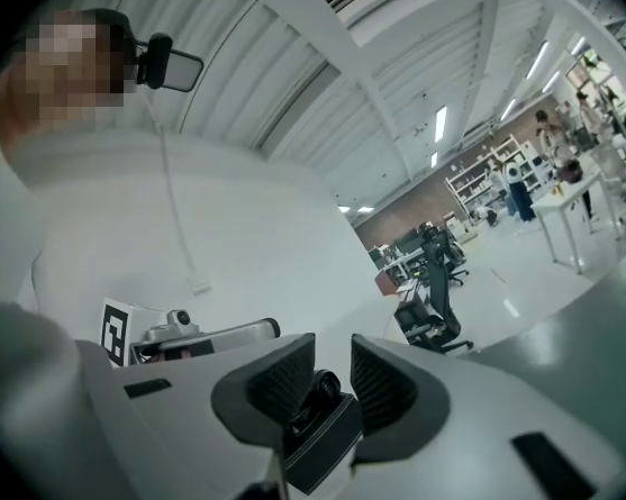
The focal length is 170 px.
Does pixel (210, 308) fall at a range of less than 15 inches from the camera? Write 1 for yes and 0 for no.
0
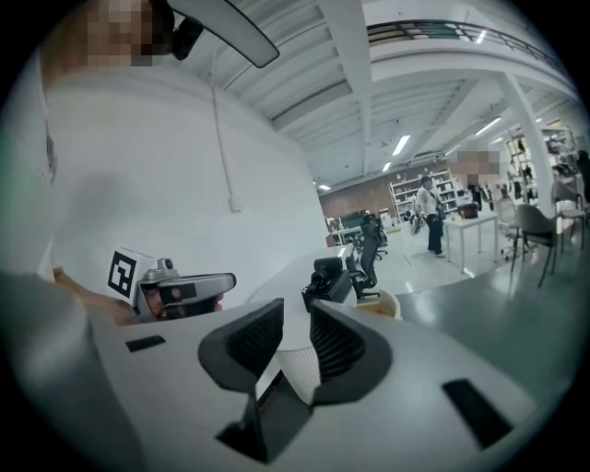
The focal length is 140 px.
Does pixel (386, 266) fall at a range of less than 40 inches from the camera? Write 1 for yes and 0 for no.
0
